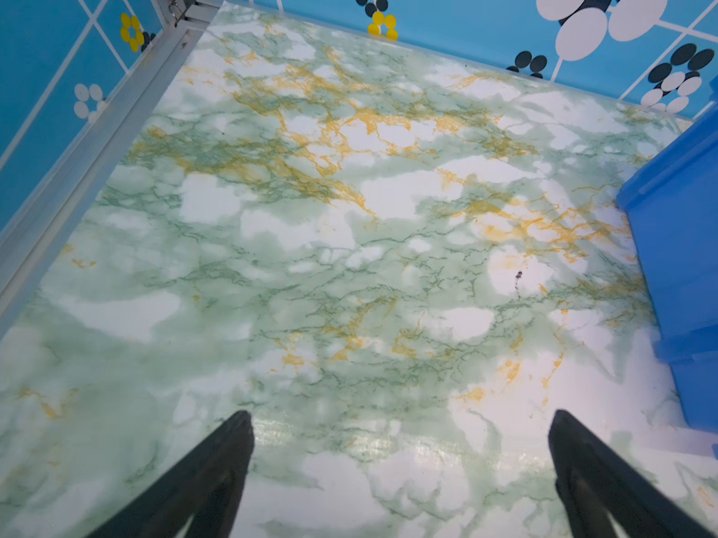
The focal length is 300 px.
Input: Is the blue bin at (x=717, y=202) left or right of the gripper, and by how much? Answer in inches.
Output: 9.3 inches right
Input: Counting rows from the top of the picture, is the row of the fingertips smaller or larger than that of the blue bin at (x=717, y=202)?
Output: larger
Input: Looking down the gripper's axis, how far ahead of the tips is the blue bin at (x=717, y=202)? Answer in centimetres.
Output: about 14.9 centimetres
